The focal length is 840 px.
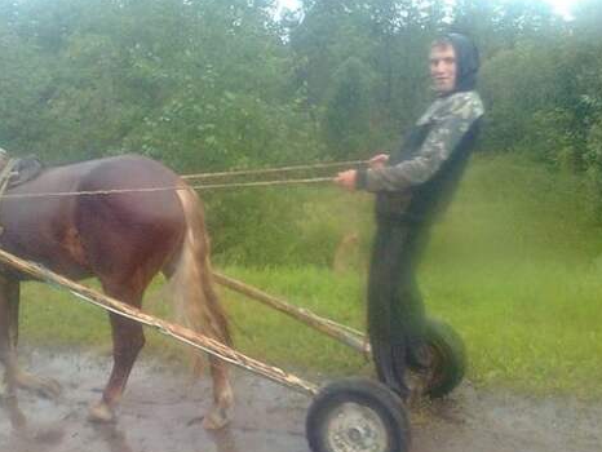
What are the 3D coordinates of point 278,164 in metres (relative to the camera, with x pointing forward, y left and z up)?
(15.41, 0.41, 1.12)

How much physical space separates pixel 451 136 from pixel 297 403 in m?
2.08

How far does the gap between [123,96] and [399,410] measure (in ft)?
58.0

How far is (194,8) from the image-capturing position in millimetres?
22609

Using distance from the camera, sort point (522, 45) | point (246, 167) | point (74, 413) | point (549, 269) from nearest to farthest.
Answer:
point (74, 413), point (549, 269), point (246, 167), point (522, 45)

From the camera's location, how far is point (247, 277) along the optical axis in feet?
28.0

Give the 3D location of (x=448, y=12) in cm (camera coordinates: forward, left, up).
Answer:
(3040, -531, 768)

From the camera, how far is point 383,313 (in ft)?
14.1

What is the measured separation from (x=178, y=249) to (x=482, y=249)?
7.86 ft

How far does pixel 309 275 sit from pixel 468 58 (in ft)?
15.1

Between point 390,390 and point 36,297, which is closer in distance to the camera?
point 390,390

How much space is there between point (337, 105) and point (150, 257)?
76.0 ft

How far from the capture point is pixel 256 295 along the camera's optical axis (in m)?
5.11

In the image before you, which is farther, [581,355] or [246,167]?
[246,167]

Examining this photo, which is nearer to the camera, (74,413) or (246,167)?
(74,413)

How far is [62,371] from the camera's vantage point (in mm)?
5985

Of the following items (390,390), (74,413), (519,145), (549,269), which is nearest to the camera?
(390,390)

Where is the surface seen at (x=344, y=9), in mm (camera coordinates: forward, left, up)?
(33969, -1743, 8723)

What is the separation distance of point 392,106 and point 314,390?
25263mm

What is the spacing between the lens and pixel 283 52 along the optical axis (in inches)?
903

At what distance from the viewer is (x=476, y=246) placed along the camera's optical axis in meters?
6.22

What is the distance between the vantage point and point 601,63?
698 inches

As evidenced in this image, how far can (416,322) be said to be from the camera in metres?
4.58
